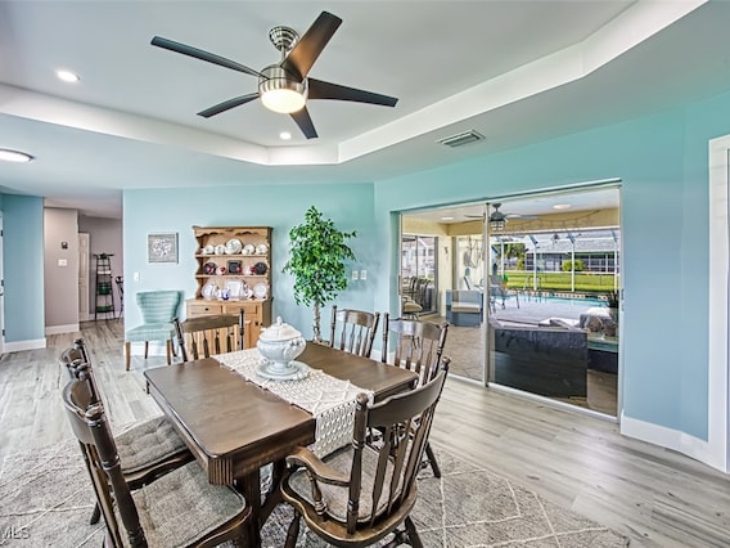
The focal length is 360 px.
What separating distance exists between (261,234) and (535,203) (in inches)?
138

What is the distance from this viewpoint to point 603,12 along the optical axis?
1.94 metres

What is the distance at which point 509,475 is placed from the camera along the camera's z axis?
2.41 meters

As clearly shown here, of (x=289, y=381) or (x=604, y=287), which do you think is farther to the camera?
(x=604, y=287)

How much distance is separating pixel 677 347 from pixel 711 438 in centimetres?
61

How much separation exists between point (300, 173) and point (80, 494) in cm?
357

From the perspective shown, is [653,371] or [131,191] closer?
[653,371]

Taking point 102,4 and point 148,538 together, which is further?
point 102,4

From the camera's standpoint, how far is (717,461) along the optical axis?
2.50 metres

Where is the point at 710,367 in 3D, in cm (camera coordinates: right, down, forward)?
(238, 65, 258)

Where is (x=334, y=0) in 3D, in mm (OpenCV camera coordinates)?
(-154, -1357, 1782)

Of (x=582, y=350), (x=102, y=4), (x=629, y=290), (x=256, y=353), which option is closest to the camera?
(x=102, y=4)

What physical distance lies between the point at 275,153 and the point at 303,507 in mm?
3570

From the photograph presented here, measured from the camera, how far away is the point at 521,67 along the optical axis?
245 cm

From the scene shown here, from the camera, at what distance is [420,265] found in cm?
525

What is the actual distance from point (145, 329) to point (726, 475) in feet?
18.5

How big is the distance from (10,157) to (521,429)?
5.40 metres

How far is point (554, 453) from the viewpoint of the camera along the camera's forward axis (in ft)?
8.80

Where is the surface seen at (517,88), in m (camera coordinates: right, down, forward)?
(1.03, -1.27, 2.49)

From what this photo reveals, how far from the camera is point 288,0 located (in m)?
1.77

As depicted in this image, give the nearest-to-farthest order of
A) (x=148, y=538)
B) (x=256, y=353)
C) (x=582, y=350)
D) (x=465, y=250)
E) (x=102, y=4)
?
(x=148, y=538) → (x=102, y=4) → (x=256, y=353) → (x=582, y=350) → (x=465, y=250)

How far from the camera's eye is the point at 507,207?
12.8 feet

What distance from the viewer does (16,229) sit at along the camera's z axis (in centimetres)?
535
